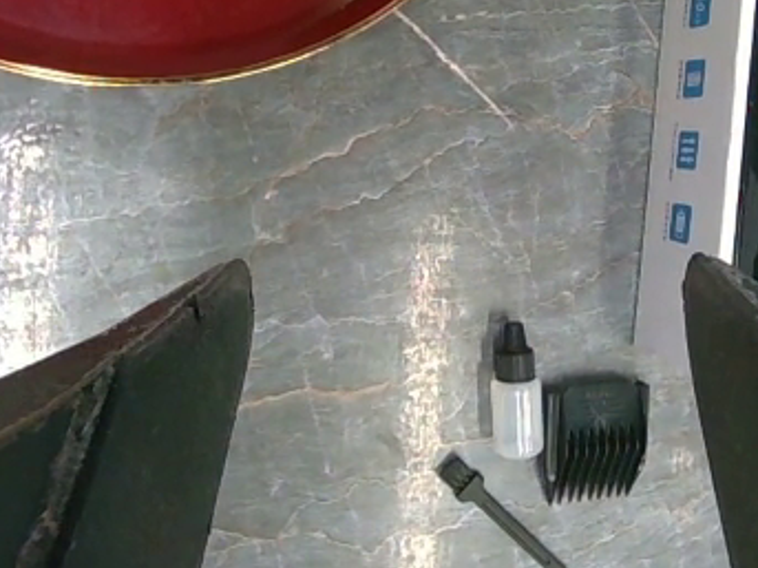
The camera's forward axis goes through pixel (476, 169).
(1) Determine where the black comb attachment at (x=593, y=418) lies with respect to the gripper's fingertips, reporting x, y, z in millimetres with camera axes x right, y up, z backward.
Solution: (51, -88, -219)
